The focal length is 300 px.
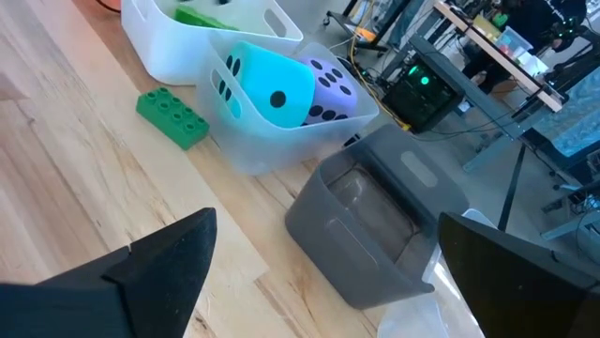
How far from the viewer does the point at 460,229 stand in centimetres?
9.4

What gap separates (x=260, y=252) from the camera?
0.275 meters

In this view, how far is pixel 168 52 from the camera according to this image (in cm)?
31.0

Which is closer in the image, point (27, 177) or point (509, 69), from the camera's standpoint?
point (27, 177)

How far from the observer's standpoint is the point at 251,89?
283 mm

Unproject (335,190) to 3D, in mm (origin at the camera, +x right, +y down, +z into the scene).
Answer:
(43, 25, 376)

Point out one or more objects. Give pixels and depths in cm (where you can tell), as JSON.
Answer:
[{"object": "clear bin", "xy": [246, 141]}, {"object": "grey bin", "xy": [381, 221], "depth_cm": 38.5}]

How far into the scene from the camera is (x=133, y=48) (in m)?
0.354

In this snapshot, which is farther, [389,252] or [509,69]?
[509,69]

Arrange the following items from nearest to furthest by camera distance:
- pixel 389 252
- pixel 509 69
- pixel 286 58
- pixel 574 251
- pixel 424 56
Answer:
pixel 286 58 → pixel 389 252 → pixel 509 69 → pixel 424 56 → pixel 574 251

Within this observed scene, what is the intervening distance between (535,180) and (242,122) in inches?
177.53

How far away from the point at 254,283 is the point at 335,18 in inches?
135.06

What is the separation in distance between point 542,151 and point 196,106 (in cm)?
536.5

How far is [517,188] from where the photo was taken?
322.0cm

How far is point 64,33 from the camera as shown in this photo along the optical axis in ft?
1.034

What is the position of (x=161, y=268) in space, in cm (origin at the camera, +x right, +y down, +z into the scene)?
(-3.3, 2.3, 7.2)

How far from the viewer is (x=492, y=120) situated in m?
2.504

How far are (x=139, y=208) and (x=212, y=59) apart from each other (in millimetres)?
152
